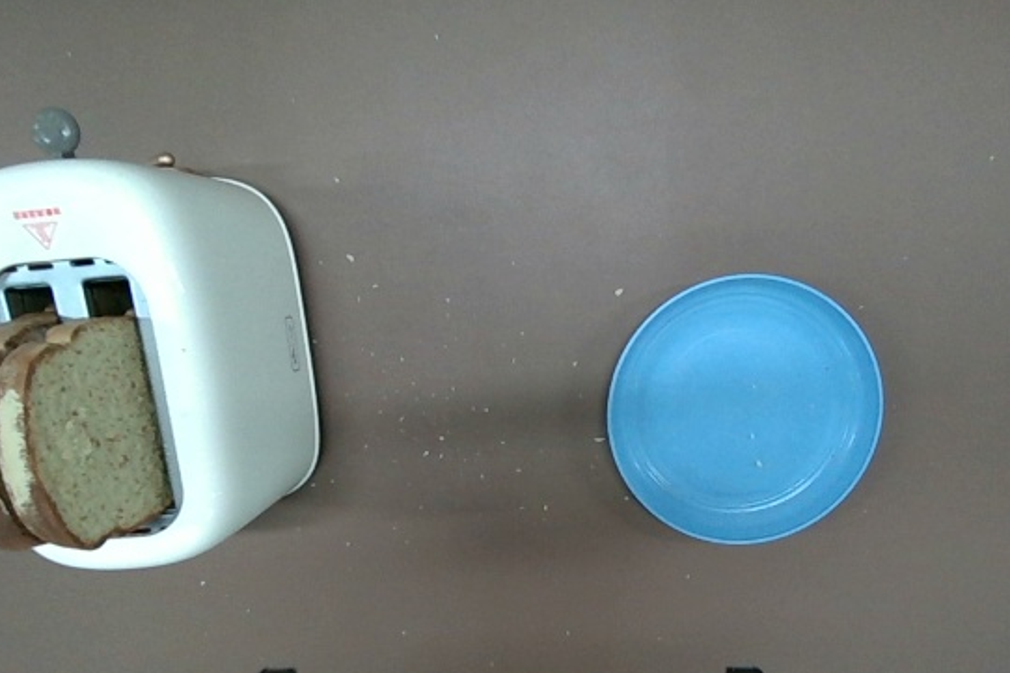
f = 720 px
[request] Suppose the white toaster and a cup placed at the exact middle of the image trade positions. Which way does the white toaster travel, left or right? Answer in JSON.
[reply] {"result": "right"}
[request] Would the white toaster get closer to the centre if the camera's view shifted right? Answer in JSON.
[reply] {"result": "no"}
